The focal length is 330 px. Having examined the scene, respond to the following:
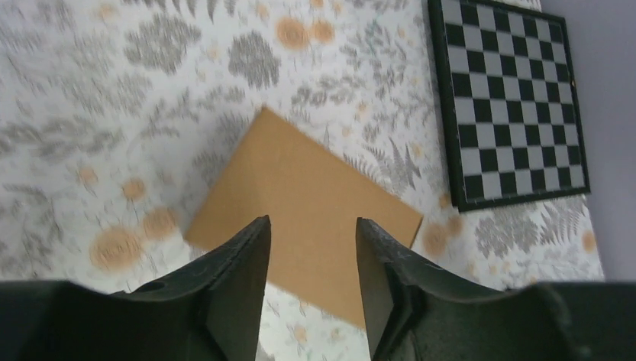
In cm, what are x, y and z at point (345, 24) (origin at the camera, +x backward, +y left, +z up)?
(-41.0, -3.4, 19.4)

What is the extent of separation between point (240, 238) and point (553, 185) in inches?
22.74

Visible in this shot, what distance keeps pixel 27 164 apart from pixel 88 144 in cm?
4.6

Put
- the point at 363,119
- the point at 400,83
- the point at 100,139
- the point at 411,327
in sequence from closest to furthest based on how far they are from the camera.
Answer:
the point at 411,327 < the point at 100,139 < the point at 363,119 < the point at 400,83

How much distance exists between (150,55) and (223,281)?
0.311 meters

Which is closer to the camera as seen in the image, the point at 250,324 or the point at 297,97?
the point at 250,324

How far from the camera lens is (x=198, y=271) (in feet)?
0.269

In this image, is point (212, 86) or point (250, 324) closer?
point (250, 324)

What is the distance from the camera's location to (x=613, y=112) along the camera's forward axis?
54.8cm

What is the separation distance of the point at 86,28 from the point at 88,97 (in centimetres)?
6.3

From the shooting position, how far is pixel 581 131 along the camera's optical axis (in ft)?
1.856

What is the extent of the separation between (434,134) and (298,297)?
0.307 meters

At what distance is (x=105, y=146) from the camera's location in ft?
0.957

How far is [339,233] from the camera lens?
10.66 inches

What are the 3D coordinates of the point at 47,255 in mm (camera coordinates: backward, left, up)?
(-267, 223, -61)

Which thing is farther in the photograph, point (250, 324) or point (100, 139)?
point (100, 139)

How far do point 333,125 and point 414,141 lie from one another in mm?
121

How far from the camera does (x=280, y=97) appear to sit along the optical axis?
365mm

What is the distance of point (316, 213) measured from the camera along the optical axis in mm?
264

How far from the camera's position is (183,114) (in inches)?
12.65

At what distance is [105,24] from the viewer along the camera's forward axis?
11.84 inches

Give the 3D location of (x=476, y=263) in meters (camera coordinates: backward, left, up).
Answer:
(-0.465, -0.226, -0.118)

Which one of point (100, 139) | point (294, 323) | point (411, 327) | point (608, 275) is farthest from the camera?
point (608, 275)
